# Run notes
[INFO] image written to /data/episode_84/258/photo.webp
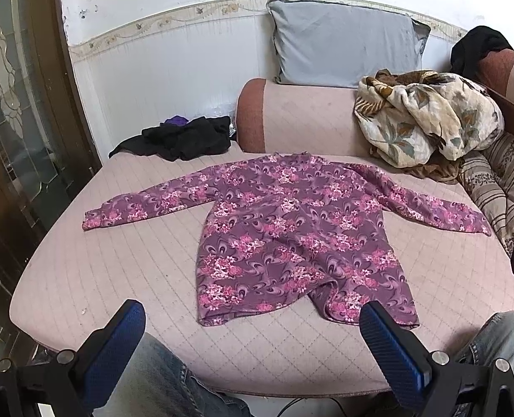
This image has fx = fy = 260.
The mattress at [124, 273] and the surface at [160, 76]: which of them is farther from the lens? The surface at [160, 76].
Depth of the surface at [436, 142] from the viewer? 645 mm.
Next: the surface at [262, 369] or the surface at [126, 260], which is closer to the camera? The surface at [262, 369].
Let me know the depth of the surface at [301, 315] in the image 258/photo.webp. 395 mm.
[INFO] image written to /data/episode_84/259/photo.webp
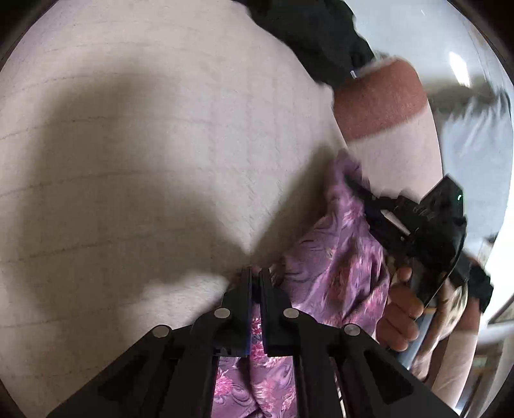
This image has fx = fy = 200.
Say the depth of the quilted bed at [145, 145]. 86 mm.
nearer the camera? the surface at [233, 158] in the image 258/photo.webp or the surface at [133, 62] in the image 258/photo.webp The surface at [233, 158] in the image 258/photo.webp.
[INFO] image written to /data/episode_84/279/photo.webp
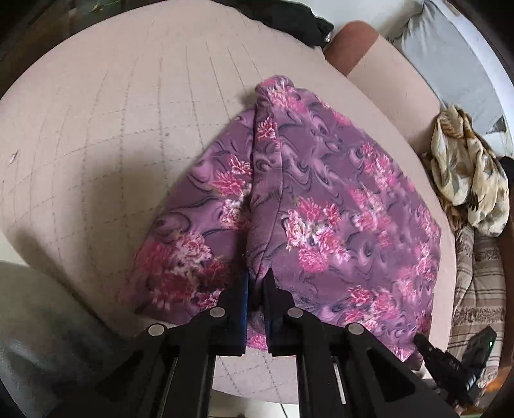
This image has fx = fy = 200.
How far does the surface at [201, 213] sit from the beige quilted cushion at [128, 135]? 89 mm.
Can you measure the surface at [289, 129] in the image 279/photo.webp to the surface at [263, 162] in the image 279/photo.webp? 55 mm.
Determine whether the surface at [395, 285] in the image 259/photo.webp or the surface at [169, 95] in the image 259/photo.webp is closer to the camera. The surface at [169, 95] in the image 259/photo.webp.
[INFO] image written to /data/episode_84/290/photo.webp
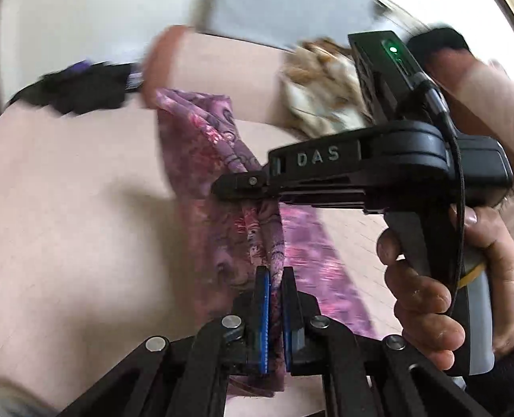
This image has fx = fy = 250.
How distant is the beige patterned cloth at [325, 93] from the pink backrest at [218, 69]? 320 mm.
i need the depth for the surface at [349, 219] 476 mm.
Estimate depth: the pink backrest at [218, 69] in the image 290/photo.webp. 627 mm.
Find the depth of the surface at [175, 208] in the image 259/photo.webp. 98 mm.
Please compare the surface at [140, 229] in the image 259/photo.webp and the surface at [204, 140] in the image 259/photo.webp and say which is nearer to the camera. The surface at [140, 229] in the image 259/photo.webp.
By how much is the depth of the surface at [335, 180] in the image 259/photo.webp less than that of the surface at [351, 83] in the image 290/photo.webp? 397 mm.
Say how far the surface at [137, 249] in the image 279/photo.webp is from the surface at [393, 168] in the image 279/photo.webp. 294 mm.
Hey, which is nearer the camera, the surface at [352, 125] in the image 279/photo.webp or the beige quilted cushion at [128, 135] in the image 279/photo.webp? The beige quilted cushion at [128, 135] in the image 279/photo.webp.
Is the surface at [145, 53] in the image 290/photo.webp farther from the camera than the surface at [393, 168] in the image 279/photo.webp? Yep.
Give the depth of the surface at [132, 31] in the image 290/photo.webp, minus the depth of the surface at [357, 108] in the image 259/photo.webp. 411 mm.
